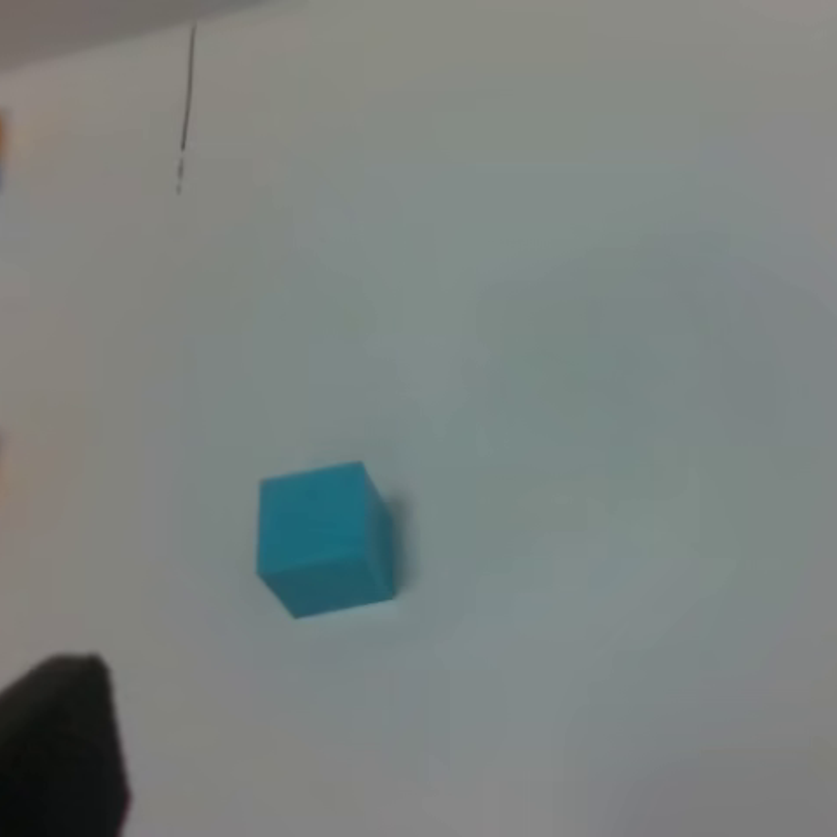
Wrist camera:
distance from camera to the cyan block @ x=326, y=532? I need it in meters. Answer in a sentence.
Along the camera's viewing axis, the cyan block @ x=326, y=532 is 0.391 meters out.
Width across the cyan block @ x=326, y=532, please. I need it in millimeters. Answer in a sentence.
The physical width of the cyan block @ x=326, y=532 comes out to 55 millimeters.
